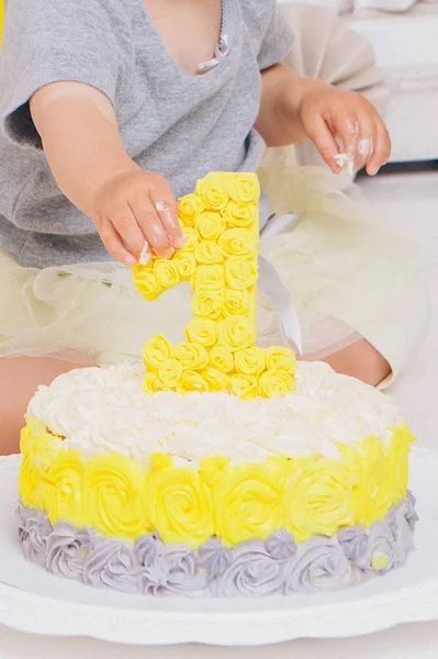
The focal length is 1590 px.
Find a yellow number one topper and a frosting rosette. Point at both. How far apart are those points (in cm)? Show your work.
Yellow number one topper: at (216, 298), depth ~ 96.6 cm
Frosting rosette: at (115, 496), depth ~ 89.8 cm
Difference across the image ~ 12.7 cm
Depth difference = 96.6 - 89.8 = 6.8 cm
Distance = sqrt(difference across the image**2 + depth difference**2) = sqrt(12.7**2 + 6.8**2) = 14.4 cm
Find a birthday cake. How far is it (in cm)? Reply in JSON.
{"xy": [215, 447], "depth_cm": 88.8}
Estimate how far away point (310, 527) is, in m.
0.89
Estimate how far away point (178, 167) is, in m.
1.35
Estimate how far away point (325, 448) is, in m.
0.90
